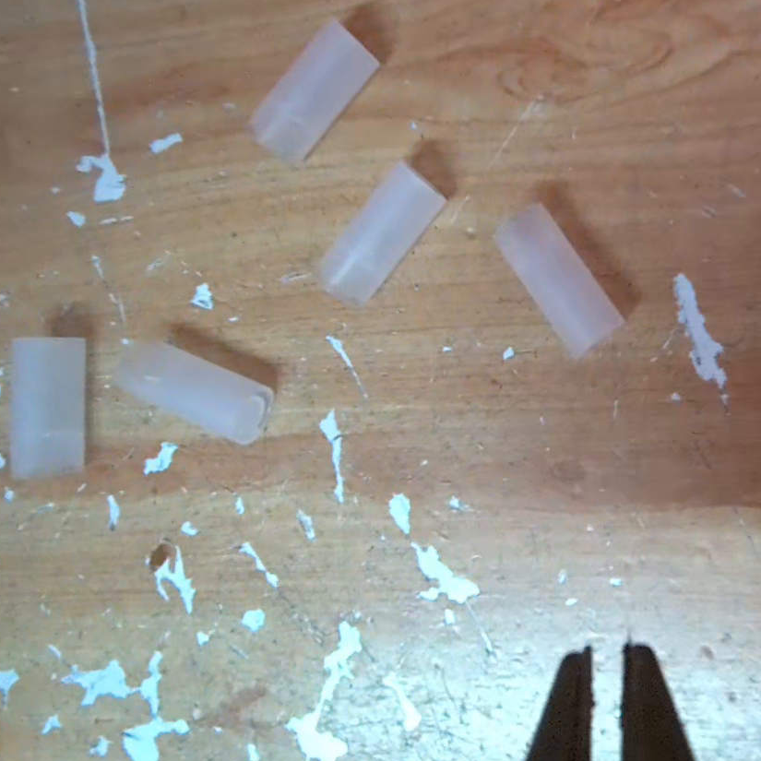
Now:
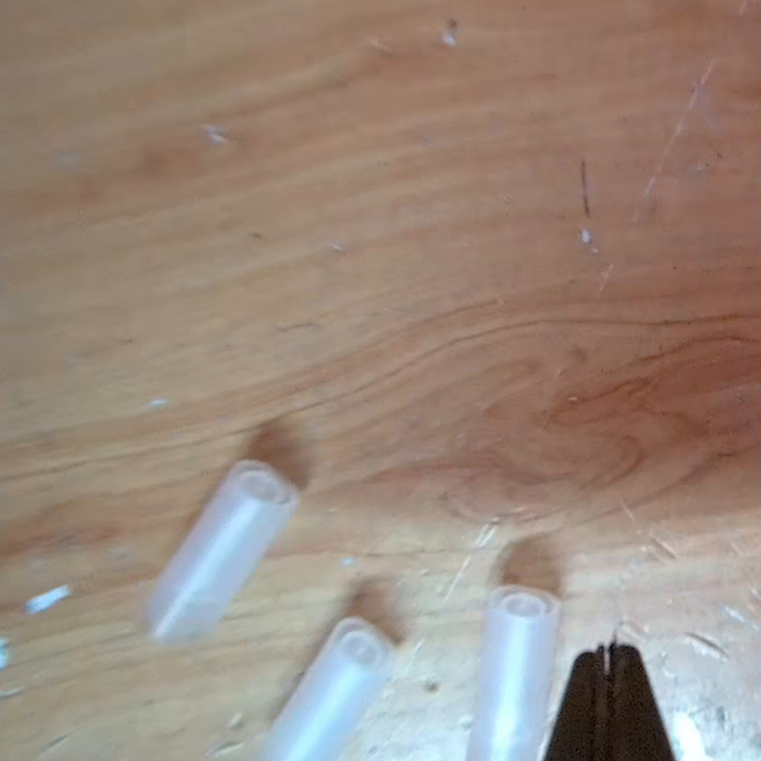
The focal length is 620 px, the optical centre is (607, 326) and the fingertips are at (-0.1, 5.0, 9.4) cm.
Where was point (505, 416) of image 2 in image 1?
[559, 11]
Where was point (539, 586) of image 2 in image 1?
[571, 156]
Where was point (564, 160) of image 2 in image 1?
out of view
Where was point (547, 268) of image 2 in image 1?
out of view
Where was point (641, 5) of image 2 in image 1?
out of view
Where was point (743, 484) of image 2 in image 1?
[756, 80]
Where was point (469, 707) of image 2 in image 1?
[500, 258]
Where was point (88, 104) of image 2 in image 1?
out of view
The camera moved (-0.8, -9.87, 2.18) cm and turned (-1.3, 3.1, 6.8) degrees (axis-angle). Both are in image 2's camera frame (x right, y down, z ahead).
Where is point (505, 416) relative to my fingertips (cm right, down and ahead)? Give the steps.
In image 1: (559, 11)
Lens distortion: small
With the camera's turn undone = (559, 11) rotated by (1.3, -3.1, -6.8) degrees = (486, 1)
Parallax in y = 1 - 416 = -415 px
Pixels from centre = 1 - 326 = -325 px
Depth = (focal length × move down - pixels from centre × move ahead) / parallax = (620 × (-9.87) - (-325) × 2.18) / (-415) = (-6119.4 - (-708.5)) / (-415) = -5410.9 / (-415) = 13.0 cm
Right of the camera = (x - centre x) × depth / focal length = (505 - 607) × 13.0 / 620 = -2.1 cm
Down from the camera = (y - centre y) × depth / focal length = (416 - 326) × 13.0 / 620 = 1.9 cm
From the fingertips = (right, down, depth) - fingertips = (-2.1, 1.9, 13.0) - (-0.1, 5.0, 9.4) = (-2.0, -3.1, 3.6) cm
Between the fingers? no
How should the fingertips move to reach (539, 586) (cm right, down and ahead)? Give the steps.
In image 1: (571, 156)
Lens distortion: small
With the camera's turn undone = (571, 156) rotated by (1.3, -3.1, -6.8) degrees = (516, 147)
Parallax in y = 147 - 586 = -439 px
Pixels from centre = 147 - 326 = -179 px
Depth = (focal length × move down - pixels from centre × move ahead) / parallax = (620 × (-9.87) - (-179) × 2.18) / (-439) = (-6119.4 - (-390.22)) / (-439) = -5729.18 / (-439) = 13.1 cm
Right of the camera ≈ -1.4 cm
Down from the camera ≈ 5.2 cm
From the fingertips = (right, down, depth) - fingertips = (-1.4, 5.2, 13.1) - (-0.1, 5.0, 9.4) = (-1.3, 0.2, 3.7) cm
Between the fingers? no
